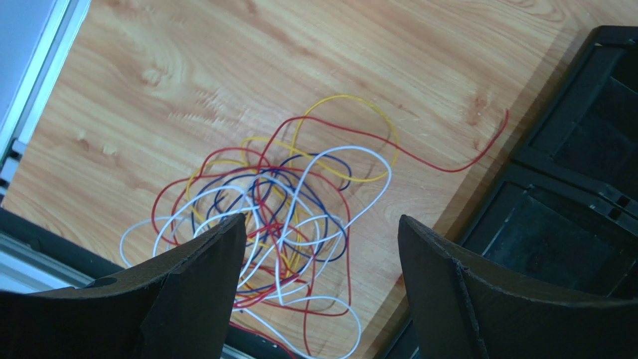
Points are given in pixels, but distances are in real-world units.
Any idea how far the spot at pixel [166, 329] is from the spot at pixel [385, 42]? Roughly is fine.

About 26 centimeters.

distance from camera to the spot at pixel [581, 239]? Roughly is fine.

About 30 centimeters.

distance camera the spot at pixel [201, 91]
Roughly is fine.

About 27 centimeters.

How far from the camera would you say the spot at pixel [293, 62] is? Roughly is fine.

About 27 centimeters.

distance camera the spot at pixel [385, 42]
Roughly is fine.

About 27 centimeters.

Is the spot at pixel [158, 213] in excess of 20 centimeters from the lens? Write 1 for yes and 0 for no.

1

